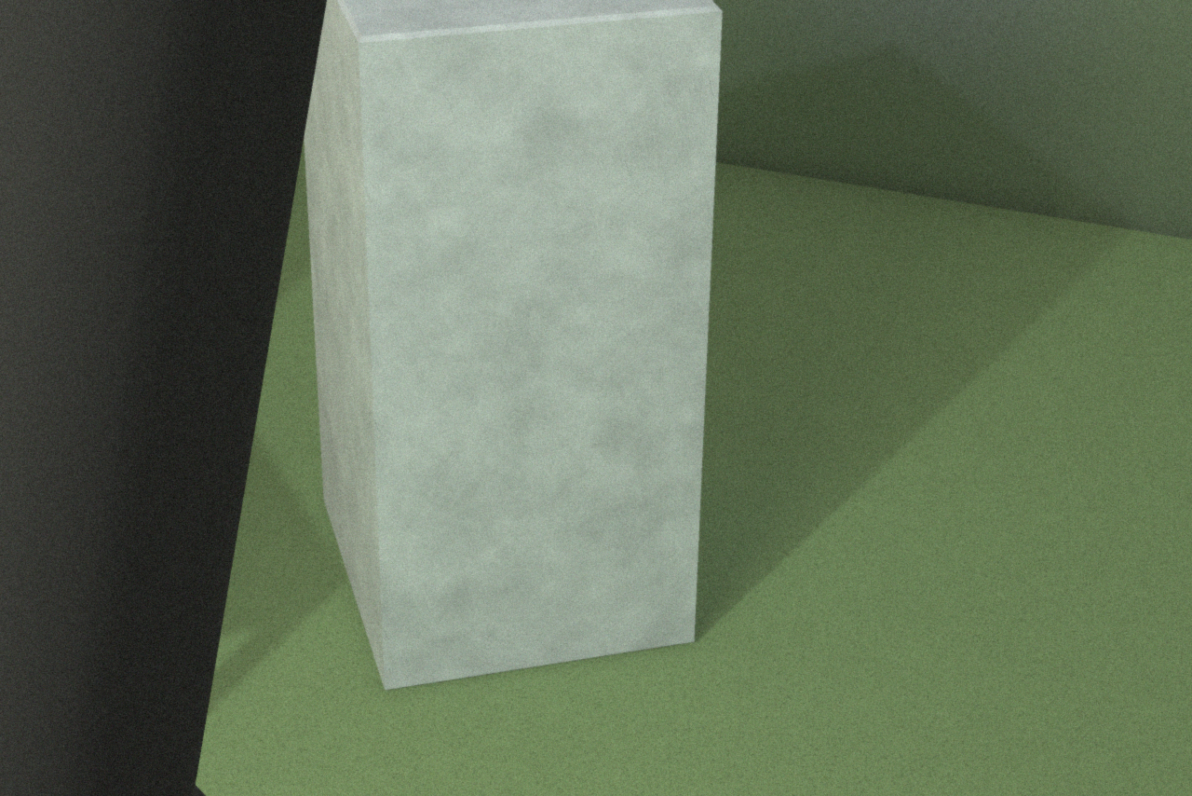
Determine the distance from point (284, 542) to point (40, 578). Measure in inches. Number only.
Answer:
79.8
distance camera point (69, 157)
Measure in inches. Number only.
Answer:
14.4
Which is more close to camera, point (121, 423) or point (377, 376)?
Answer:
point (121, 423)
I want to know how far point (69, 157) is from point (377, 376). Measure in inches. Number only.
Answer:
65.3
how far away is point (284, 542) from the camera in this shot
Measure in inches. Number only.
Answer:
95.3
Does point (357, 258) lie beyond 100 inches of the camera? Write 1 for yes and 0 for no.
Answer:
0
